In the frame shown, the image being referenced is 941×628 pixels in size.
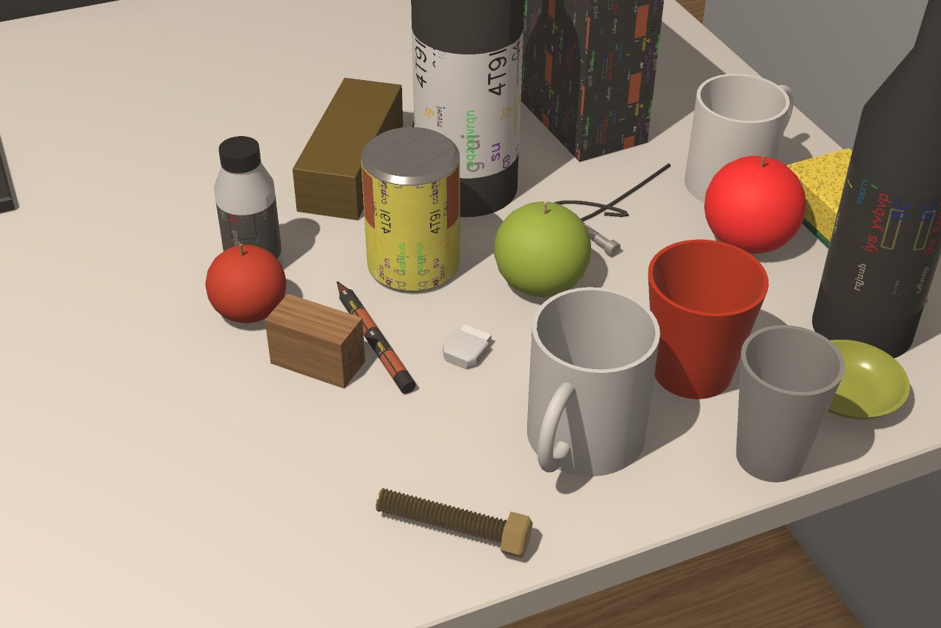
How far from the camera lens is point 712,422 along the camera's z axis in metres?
0.911

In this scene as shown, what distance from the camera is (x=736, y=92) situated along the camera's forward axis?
1.106 metres

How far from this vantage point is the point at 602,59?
1088 millimetres

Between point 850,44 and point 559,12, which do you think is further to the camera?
point 850,44

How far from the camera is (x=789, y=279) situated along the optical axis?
1.029 m

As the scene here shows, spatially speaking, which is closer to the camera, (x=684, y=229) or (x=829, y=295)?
(x=829, y=295)

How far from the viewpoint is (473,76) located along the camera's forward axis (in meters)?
0.998

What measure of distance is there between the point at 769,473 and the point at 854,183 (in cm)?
20.8

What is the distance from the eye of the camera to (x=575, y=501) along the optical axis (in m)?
0.856

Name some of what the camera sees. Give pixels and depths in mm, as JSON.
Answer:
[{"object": "plug", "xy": [466, 346], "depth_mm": 952}, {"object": "mug", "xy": [589, 396], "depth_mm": 823}]

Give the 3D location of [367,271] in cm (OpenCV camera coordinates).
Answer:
(-8.3, -3.4, 103.3)

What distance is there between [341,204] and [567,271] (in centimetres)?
21.6

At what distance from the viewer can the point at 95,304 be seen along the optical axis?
39.41 inches

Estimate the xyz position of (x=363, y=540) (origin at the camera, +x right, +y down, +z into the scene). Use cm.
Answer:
(-6.9, 14.5, 83.1)

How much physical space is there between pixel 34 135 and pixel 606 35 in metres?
0.525

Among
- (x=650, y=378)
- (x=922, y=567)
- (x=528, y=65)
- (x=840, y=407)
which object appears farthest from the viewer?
(x=922, y=567)

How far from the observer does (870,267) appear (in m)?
0.906

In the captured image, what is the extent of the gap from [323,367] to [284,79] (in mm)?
423
